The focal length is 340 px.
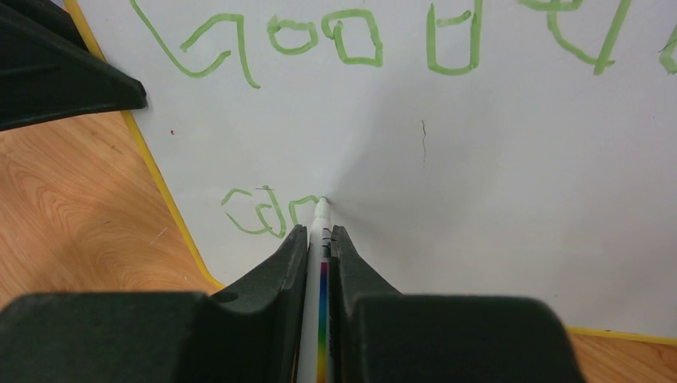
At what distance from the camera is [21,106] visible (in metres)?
0.159

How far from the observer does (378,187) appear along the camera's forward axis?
0.181 metres

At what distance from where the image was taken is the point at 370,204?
0.620 ft

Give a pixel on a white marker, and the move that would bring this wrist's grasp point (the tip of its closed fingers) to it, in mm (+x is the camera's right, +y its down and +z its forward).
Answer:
[320, 239], offset (0, 0, -16)

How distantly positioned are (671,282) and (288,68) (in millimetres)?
229

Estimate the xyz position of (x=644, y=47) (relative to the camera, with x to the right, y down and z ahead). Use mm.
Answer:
(111, -51, 122)

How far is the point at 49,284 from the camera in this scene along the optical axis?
32.7cm

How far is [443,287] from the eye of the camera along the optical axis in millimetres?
219

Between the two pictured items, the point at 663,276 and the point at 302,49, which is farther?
the point at 663,276

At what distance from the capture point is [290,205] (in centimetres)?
20.1

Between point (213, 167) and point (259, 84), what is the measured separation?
6.1 centimetres

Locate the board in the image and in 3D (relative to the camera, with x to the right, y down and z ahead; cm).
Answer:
(495, 159), at (7.5, -1.4, 15.9)

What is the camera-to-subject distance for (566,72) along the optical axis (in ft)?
0.430

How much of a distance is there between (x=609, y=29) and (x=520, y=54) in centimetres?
2.9

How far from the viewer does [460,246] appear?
19.5cm

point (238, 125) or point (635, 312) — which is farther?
point (635, 312)

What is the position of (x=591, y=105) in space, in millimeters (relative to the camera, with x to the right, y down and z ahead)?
(103, -34, 136)

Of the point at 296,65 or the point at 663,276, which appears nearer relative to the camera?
the point at 296,65

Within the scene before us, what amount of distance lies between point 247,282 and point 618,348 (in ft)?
0.890
